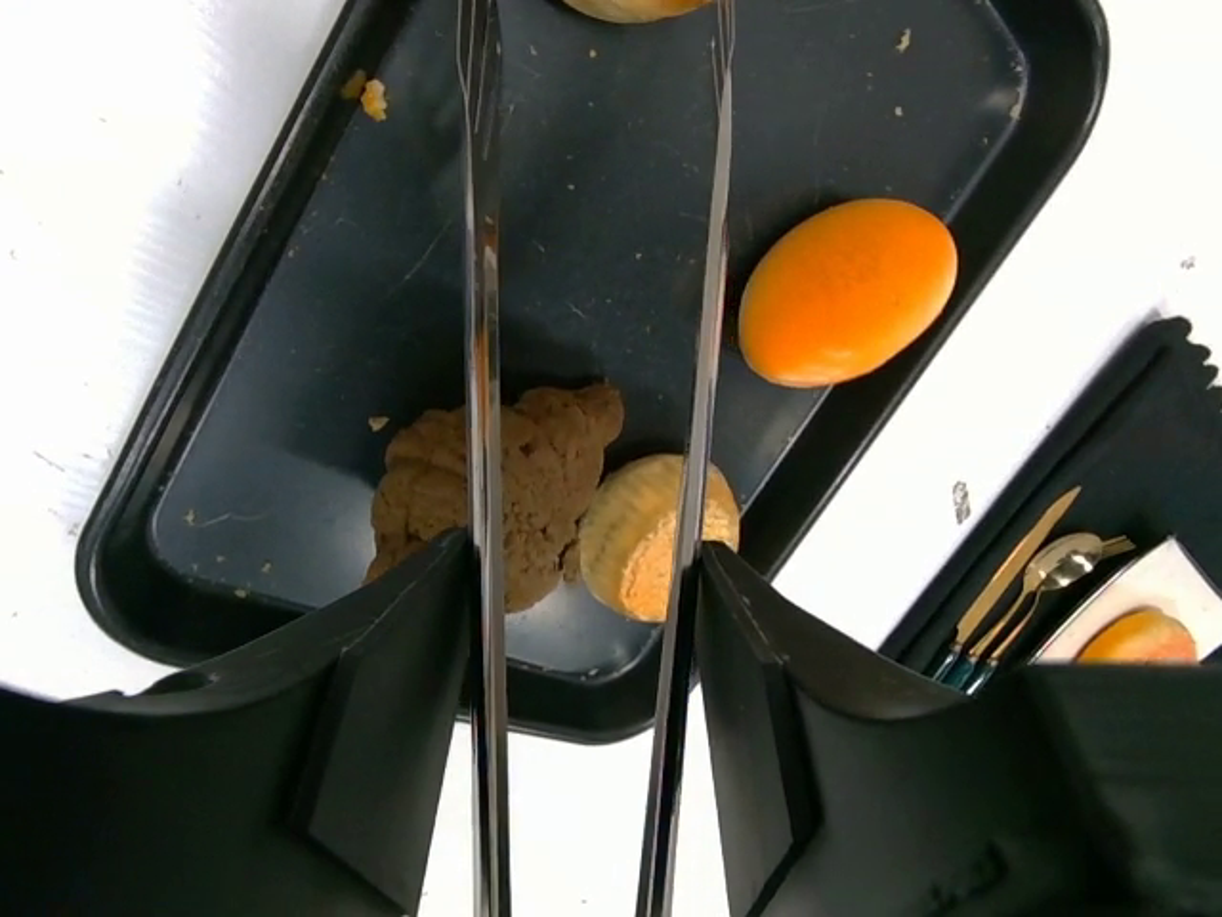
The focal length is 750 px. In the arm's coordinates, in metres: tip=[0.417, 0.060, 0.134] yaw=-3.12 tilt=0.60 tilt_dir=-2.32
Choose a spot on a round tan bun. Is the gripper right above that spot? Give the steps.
Round tan bun: pixel (625, 539)
Where the gripper would land: (441, 368)
Offset right in the picture ≈ 0.052 m
Offset up in the picture ≈ -0.061 m
Picture right, in the arm's axes = (cos(yaw), sin(yaw)) = (cos(-3.12), sin(-3.12)) = (-1.000, -0.022)
Picture up, in the arm's axes = (-sin(yaw), cos(yaw)) = (0.022, -1.000)
Move = offset right × picture right + offset up × picture up = 0.052 × (-1.000, -0.022) + (-0.061) × (0.022, -1.000) = (-0.053, 0.060) m
Target = tip + move = (0.417, 0.060) + (-0.053, 0.060) = (0.364, 0.120) m
Distance to move = √((-0.053)² + 0.060²) = 0.080 m
Lined up (within 0.02 m)? 0.080 ≥ 0.02, so no
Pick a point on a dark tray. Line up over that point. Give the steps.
Dark tray: pixel (226, 530)
Where the gripper would land: (441, 368)
Offset right in the picture ≈ -0.074 m
Offset up in the picture ≈ -0.044 m
Picture right, in the arm's axes = (cos(yaw), sin(yaw)) = (cos(-3.12), sin(-3.12)) = (-1.000, -0.022)
Picture up, in the arm's axes = (-sin(yaw), cos(yaw)) = (0.022, -1.000)
Move = offset right × picture right + offset up × picture up = -0.074 × (-1.000, -0.022) + (-0.044) × (0.022, -1.000) = (0.073, 0.046) m
Target = tip + move = (0.417, 0.060) + (0.073, 0.046) = (0.490, 0.106) m
Distance to move = √(0.073² + 0.046²) = 0.086 m
Lined up already (within 0.02 m)? 0.086 ≥ 0.02, so no
